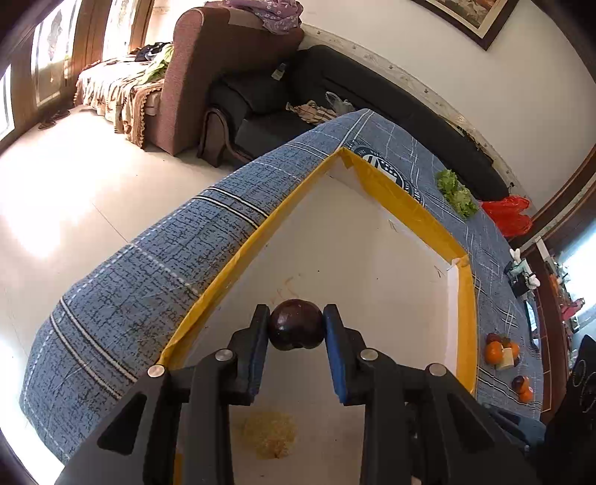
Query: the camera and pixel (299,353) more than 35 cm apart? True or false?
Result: False
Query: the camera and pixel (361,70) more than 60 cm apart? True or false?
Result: True
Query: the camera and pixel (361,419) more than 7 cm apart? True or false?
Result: True
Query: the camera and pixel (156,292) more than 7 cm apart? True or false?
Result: True
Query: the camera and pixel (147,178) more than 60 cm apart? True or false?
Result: True
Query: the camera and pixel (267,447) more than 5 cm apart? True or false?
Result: True
